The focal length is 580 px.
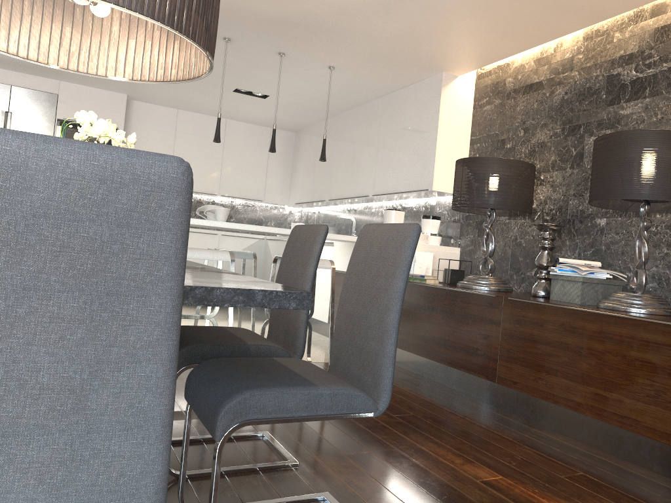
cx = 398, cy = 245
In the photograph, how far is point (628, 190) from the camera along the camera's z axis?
2.93 meters

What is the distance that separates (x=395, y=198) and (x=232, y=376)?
4390 millimetres

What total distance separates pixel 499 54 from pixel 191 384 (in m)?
3.63

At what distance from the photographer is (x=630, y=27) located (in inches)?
148

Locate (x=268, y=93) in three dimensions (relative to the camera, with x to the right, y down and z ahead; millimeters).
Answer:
(-1402, -1640, 6227)

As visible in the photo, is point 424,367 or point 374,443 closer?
point 374,443

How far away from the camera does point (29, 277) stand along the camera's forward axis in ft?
2.41

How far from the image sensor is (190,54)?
1.77 m

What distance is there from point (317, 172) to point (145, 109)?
7.40 ft

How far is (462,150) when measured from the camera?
5108mm

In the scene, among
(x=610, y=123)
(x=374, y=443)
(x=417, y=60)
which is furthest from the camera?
(x=417, y=60)

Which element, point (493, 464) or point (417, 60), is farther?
point (417, 60)

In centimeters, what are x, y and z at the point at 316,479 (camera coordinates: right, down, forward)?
(-31, 88, 216)

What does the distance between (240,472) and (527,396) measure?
1772 mm

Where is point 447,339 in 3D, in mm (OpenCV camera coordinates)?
(333, 648, 3981)

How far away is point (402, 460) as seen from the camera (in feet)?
8.05

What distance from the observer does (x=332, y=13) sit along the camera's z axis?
3.98m

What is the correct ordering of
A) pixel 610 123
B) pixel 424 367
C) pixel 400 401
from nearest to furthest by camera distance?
pixel 400 401
pixel 610 123
pixel 424 367

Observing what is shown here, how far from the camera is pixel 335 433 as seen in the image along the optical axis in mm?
2726

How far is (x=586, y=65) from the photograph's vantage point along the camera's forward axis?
404 centimetres

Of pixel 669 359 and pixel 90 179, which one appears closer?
pixel 90 179

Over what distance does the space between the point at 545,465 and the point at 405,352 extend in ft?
6.72

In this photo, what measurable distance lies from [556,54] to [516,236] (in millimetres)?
1398
